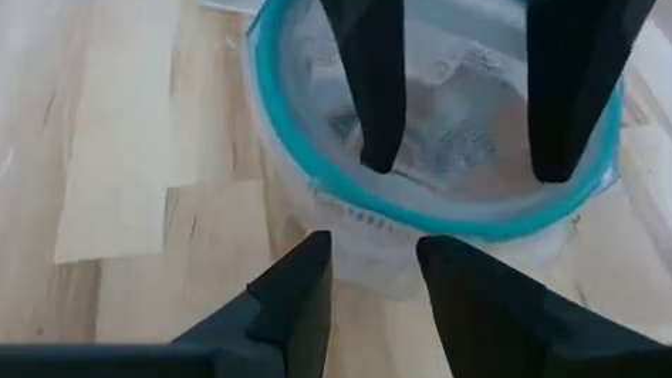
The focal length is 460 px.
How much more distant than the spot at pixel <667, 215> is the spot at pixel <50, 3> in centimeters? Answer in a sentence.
The front-to-back separation from the spot at pixel <667, 215> back to the spot at pixel <50, 3> is 4.5 cm.

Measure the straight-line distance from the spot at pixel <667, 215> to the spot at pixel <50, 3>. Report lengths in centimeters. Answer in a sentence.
As the crow flies, the spot at pixel <667, 215> to the spot at pixel <50, 3> is 36.4 cm.

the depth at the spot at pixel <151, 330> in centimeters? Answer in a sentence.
Along the camera's viewing axis, the spot at pixel <151, 330> is 18.1 cm out.

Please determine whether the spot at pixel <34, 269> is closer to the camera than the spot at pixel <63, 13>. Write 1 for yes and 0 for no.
1

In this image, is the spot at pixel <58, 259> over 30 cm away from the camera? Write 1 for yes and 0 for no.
0

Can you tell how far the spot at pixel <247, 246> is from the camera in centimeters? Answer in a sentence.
From the viewpoint of this photo, the spot at pixel <247, 246> is 20.3 cm away.

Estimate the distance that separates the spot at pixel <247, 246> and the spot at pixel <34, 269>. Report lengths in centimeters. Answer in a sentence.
The spot at pixel <247, 246> and the spot at pixel <34, 269> are 8.6 cm apart.

